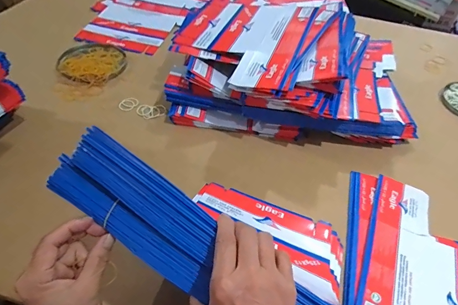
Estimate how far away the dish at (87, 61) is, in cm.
81.8
